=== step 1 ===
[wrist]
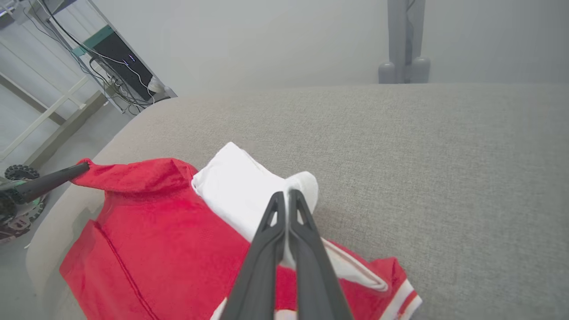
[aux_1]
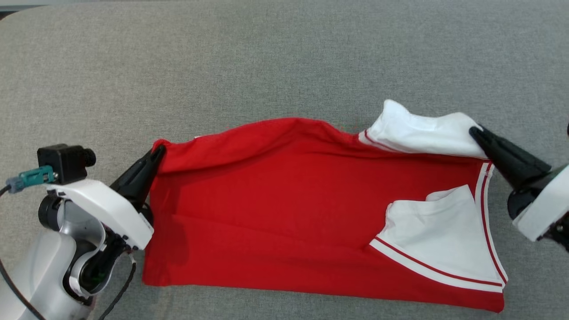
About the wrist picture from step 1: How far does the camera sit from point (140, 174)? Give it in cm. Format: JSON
{"answer_cm": 29.2}
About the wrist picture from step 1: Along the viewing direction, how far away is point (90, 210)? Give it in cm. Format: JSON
{"answer_cm": 37.7}
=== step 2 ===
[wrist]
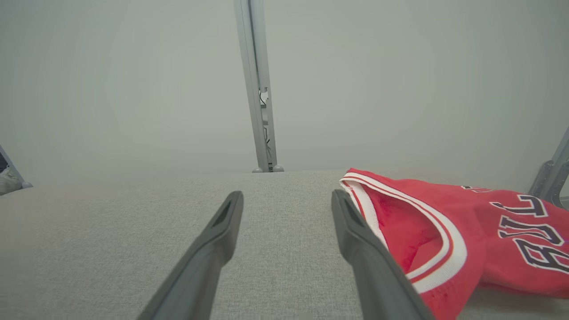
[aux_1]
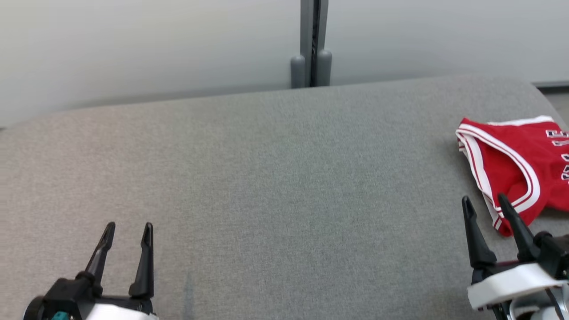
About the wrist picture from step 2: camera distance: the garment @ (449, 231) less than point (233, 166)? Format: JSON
{"answer": true}
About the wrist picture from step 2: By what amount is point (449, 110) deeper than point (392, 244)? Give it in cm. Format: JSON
{"answer_cm": 43.6}
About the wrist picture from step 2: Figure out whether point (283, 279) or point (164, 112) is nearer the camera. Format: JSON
{"answer": "point (283, 279)"}
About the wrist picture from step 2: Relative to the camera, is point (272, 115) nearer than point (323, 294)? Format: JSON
{"answer": false}
